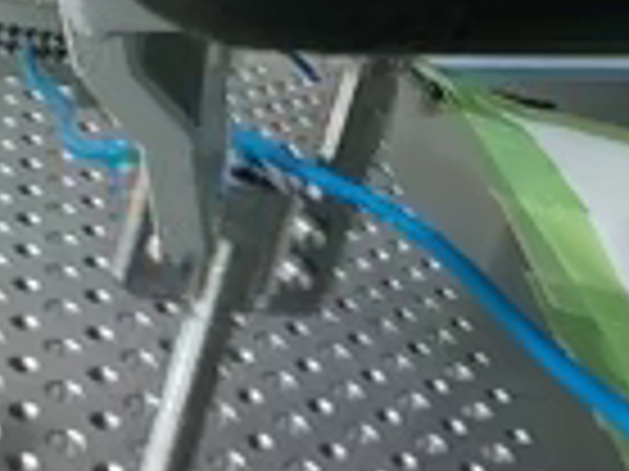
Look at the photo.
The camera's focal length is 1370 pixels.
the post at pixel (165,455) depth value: 21 cm
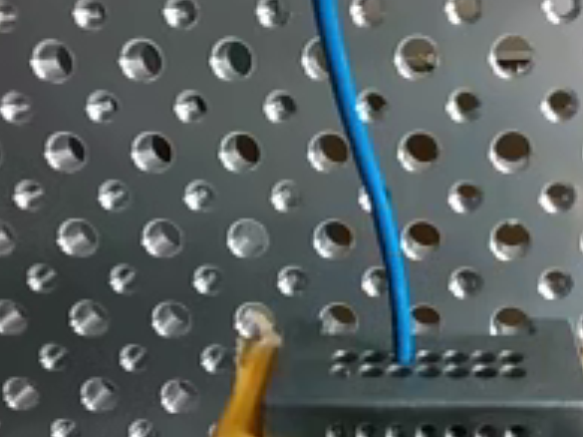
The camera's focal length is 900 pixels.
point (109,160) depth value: 21 cm
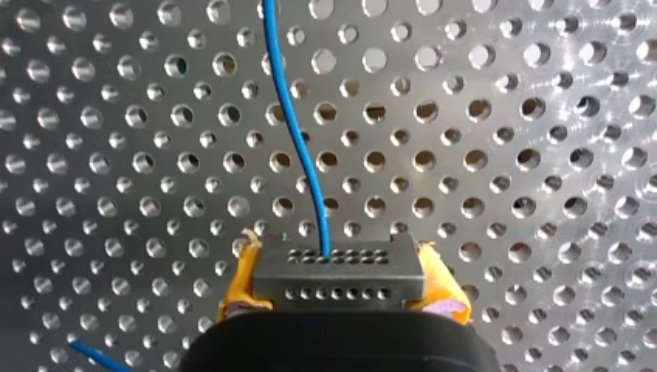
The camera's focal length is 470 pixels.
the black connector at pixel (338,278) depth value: 11 cm
